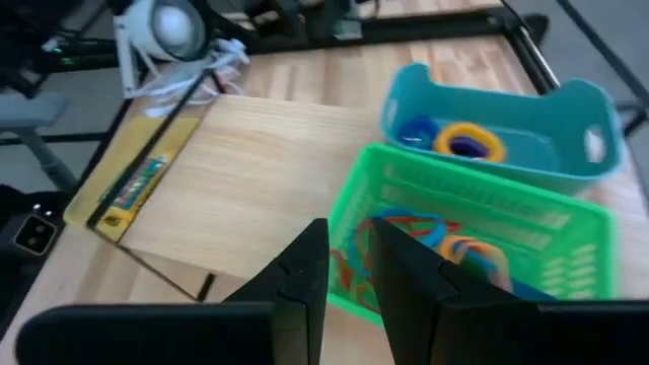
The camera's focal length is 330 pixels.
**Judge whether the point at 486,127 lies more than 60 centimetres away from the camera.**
no

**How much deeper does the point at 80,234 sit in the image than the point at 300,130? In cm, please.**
roughly 11.6 centimetres

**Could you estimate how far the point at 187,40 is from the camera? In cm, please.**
roughly 53.5 centimetres

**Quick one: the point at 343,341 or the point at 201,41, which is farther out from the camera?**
the point at 201,41

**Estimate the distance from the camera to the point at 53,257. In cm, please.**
roughly 44.8 centimetres

